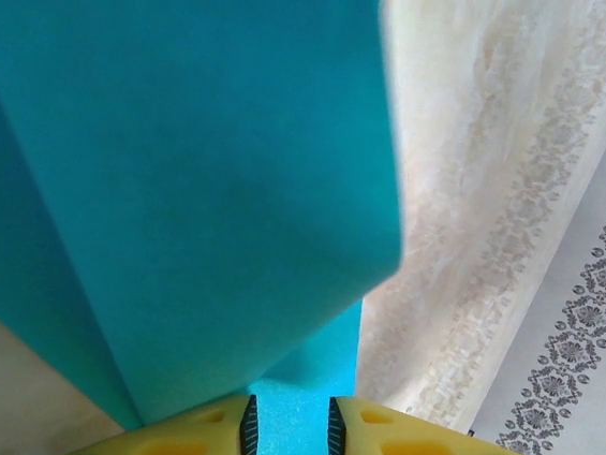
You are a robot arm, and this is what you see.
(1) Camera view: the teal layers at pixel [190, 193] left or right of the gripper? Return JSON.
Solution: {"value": "left"}
